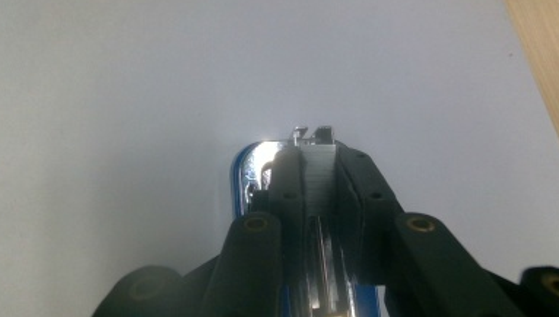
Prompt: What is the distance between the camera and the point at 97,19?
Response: Roughly 6.3 in.

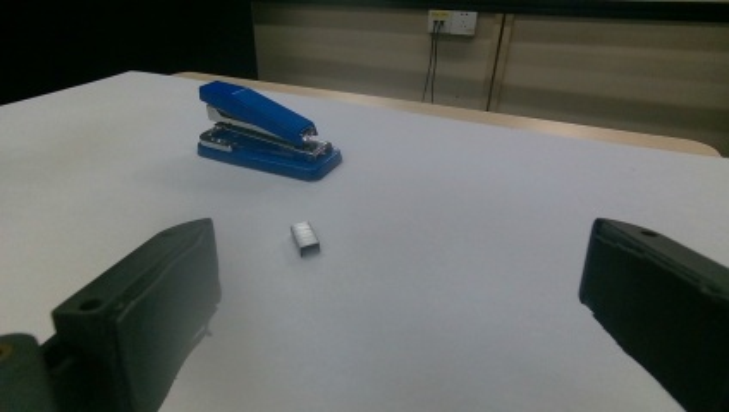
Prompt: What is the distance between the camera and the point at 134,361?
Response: Roughly 2.4 in.

